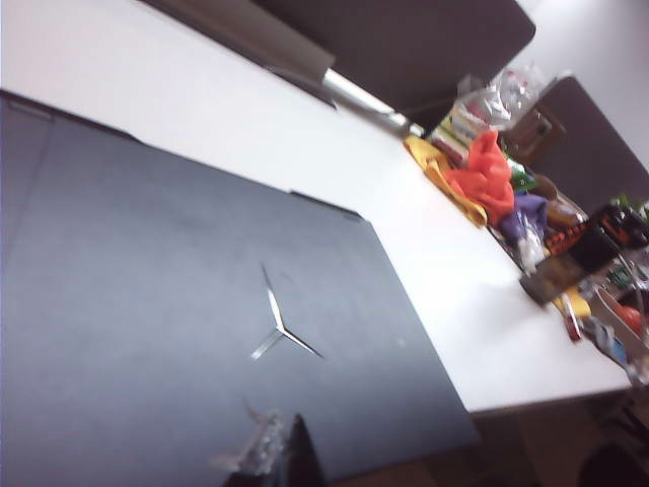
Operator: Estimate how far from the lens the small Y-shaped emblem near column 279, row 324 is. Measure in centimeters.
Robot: In camera coordinates, the small Y-shaped emblem near column 279, row 324 has a depth of 30.2 cm.
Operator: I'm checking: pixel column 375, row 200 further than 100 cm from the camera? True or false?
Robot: False
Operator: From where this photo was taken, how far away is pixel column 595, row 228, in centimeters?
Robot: The distance between the lens and pixel column 595, row 228 is 76.5 cm.
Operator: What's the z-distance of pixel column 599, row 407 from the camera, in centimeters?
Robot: In camera coordinates, pixel column 599, row 407 has a depth of 276.0 cm.
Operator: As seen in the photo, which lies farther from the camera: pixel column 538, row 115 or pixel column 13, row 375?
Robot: Of pixel column 538, row 115 and pixel column 13, row 375, the camera is farther from pixel column 538, row 115.
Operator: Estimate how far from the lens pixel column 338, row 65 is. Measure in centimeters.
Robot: The camera is separated from pixel column 338, row 65 by 88.4 cm.
